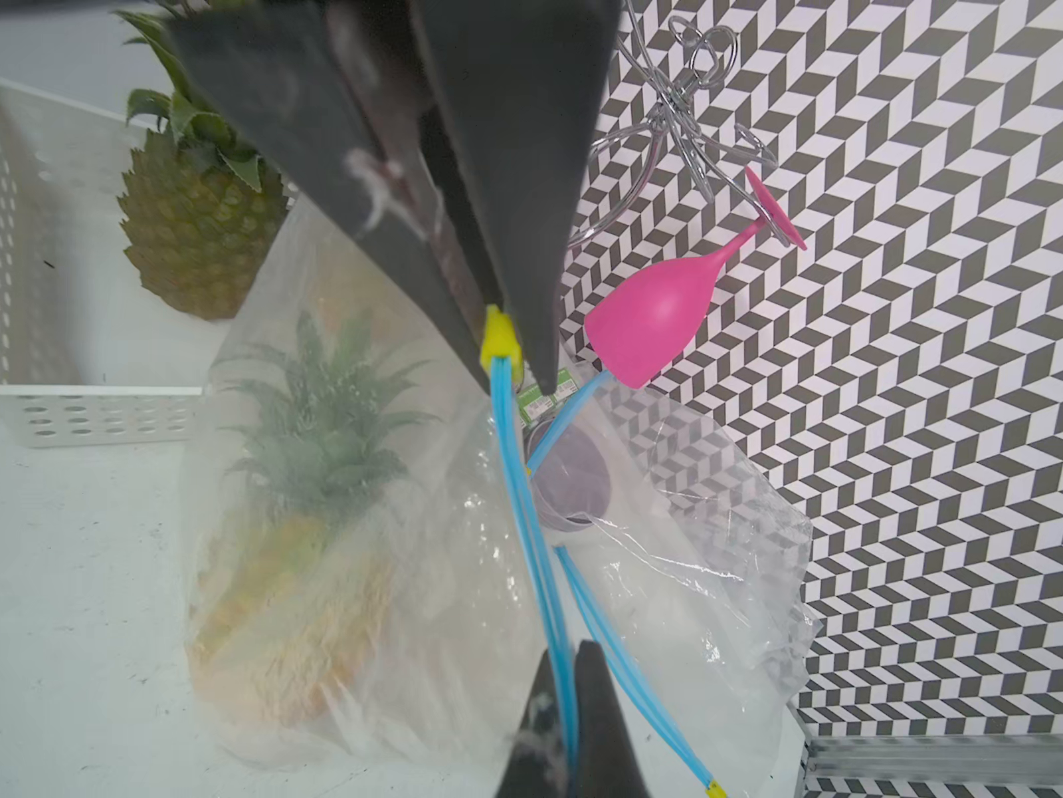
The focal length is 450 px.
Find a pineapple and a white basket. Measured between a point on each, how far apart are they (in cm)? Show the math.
Pineapple: at (202, 201), depth ≈ 29.5 cm
White basket: at (56, 339), depth ≈ 30.9 cm
Gap in the image plane ≈ 13.9 cm
Depth gap = 30.9 − 29.5 = 1.4 cm
Straight-line distance = √(gap in the image plane² + depth gap²) = √(13.9² + 1.4²) = 14.0 cm
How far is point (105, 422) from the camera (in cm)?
27.8
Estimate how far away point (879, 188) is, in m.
0.419
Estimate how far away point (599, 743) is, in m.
0.064
